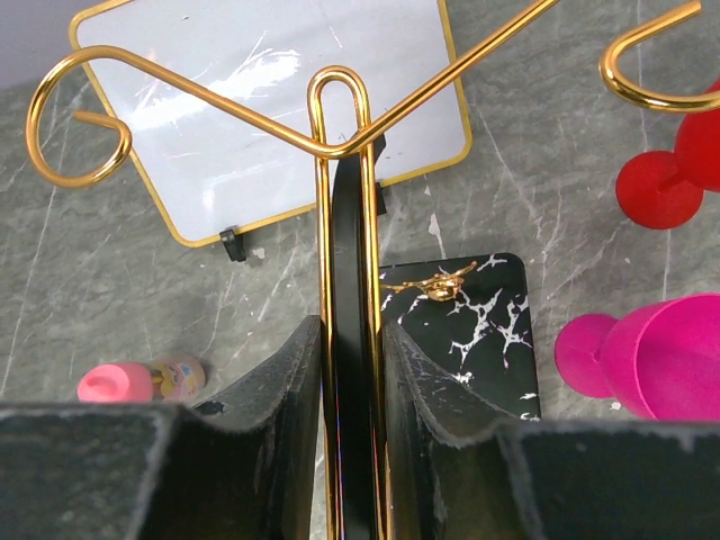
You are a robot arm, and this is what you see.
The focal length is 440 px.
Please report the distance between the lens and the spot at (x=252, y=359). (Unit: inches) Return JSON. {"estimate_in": 17.2}
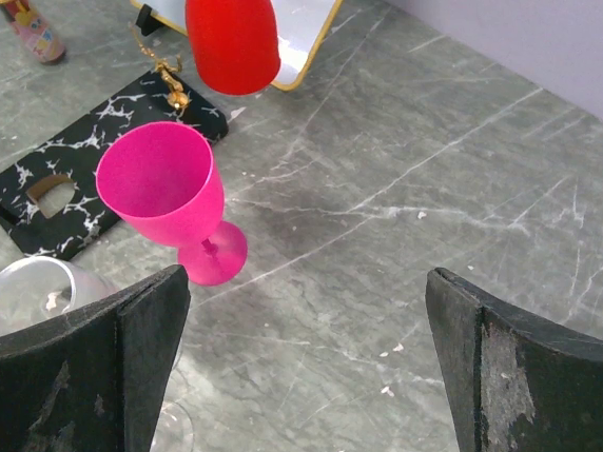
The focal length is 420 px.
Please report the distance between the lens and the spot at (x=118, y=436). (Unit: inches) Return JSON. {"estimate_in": 3.9}
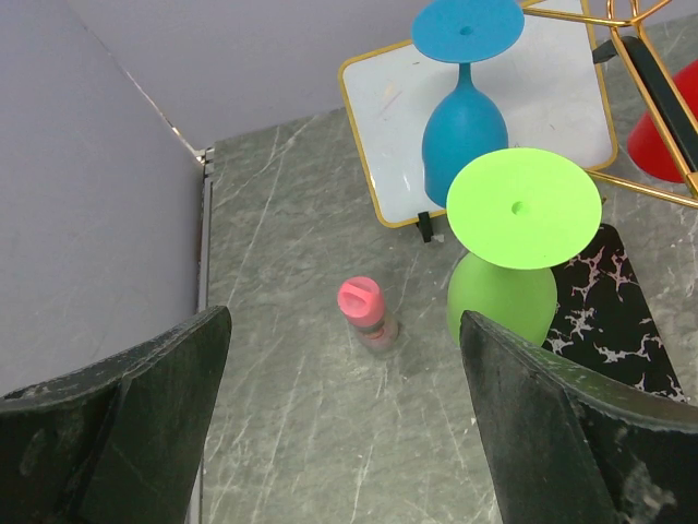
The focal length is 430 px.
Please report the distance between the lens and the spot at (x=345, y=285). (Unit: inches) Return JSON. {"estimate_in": 15.8}
